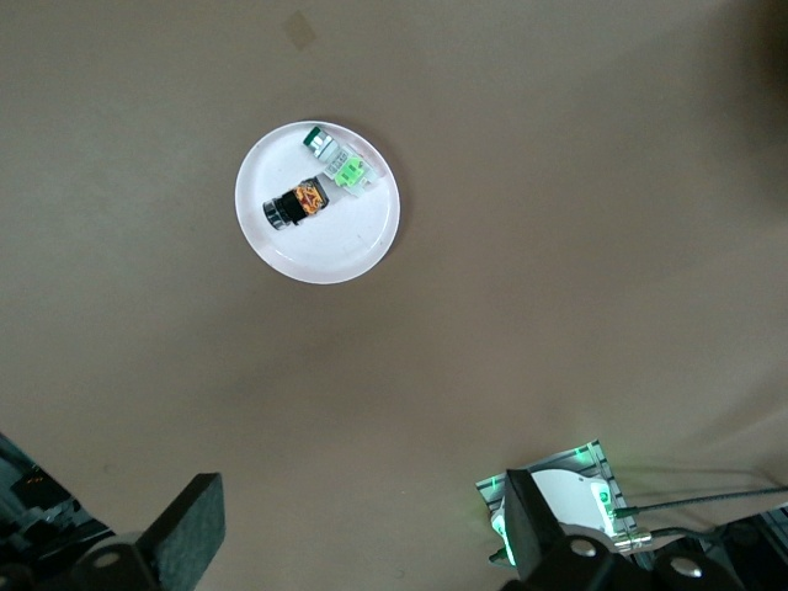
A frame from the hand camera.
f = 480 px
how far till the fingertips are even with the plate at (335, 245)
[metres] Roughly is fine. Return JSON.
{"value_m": 0.41}
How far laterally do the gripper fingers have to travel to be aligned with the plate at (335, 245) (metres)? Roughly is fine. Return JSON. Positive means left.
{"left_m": 0.06}
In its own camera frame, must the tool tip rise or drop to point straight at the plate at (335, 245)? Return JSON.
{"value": "up"}
